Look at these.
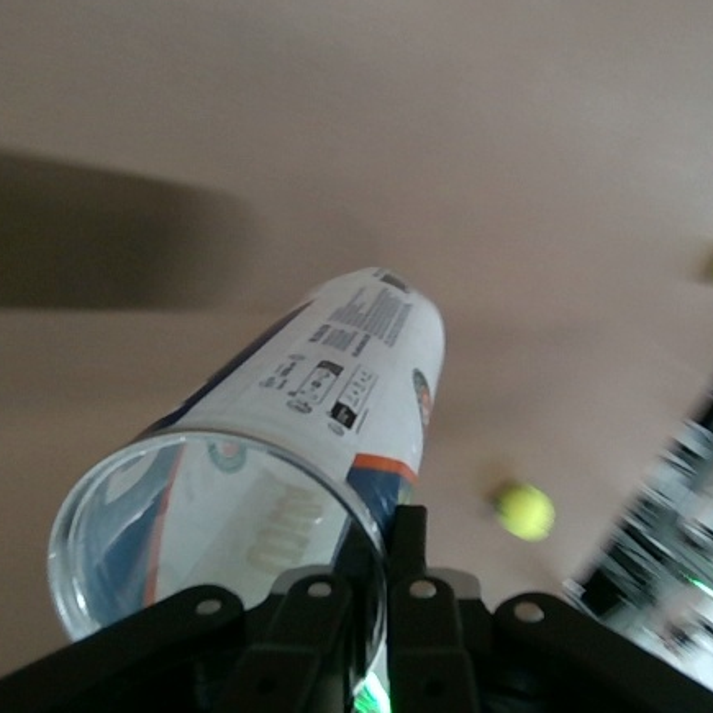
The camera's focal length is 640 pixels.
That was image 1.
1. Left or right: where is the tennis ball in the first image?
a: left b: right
b
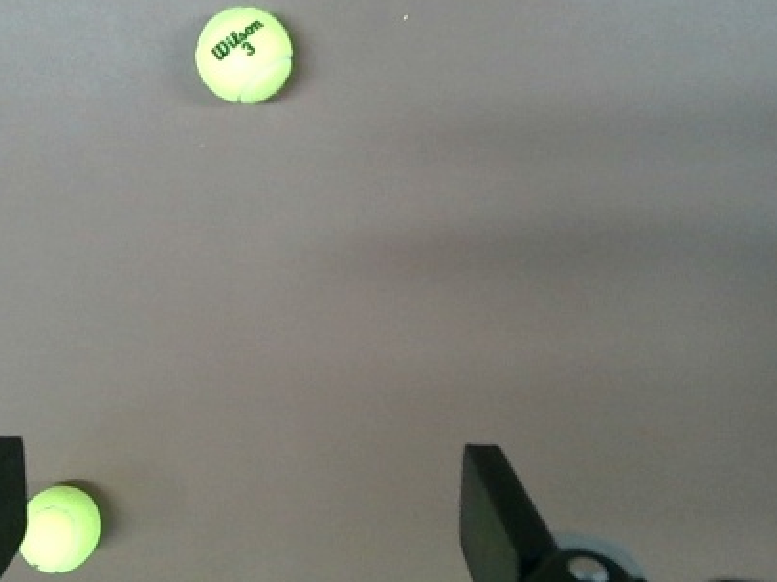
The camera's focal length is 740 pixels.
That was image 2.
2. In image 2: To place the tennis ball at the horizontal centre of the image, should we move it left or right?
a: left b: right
b
